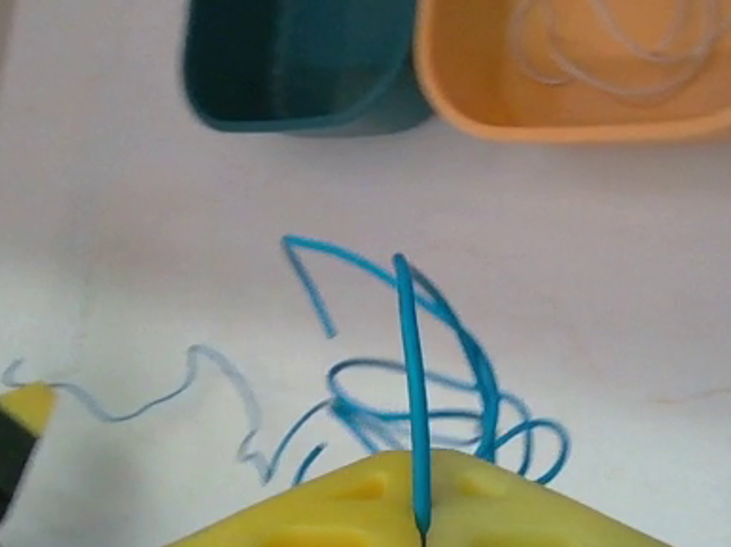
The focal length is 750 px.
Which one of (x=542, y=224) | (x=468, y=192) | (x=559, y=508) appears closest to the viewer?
(x=559, y=508)

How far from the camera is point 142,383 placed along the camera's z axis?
52.2 cm

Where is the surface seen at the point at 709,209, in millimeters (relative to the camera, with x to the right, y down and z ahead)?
(142, -26, 298)

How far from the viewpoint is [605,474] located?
318 mm

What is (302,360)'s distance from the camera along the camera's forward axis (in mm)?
432

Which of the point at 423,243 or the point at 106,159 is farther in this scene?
the point at 106,159

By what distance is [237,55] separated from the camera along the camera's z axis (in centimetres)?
44.1

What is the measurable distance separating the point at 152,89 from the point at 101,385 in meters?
0.217

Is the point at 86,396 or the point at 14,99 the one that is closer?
the point at 86,396

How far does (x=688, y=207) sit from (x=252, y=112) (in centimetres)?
25.5

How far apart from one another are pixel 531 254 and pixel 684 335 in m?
0.079

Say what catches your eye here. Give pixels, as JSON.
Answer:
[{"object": "blue cable", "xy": [408, 337]}]

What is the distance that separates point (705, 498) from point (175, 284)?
35.0cm

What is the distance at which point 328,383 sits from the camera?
419 millimetres

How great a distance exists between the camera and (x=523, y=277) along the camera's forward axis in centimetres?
34.9

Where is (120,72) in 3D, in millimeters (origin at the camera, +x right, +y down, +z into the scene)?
(-188, -155, 575)

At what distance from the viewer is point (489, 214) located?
0.363 m

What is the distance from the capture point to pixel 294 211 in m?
0.446
